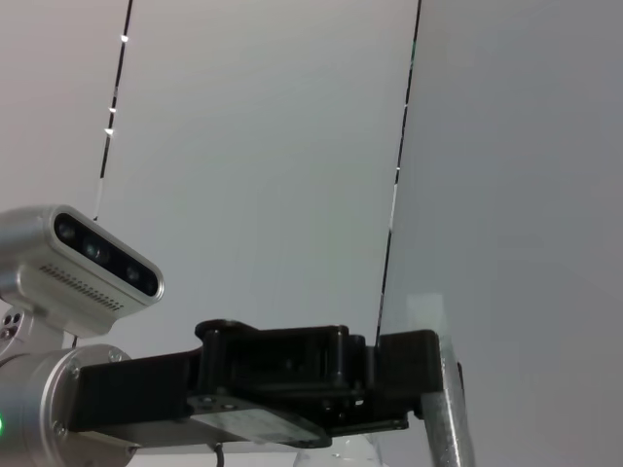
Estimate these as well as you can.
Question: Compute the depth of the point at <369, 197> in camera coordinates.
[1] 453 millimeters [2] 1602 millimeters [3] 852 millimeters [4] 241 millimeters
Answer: [3]

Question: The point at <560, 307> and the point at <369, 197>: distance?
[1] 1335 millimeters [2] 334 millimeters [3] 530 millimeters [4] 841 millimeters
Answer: [2]

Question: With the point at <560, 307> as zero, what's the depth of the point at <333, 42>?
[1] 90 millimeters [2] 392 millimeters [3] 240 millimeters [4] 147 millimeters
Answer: [3]

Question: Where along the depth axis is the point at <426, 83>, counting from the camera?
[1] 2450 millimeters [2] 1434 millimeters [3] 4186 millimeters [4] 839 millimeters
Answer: [4]

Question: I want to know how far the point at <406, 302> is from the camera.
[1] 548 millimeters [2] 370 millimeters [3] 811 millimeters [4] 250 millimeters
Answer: [3]

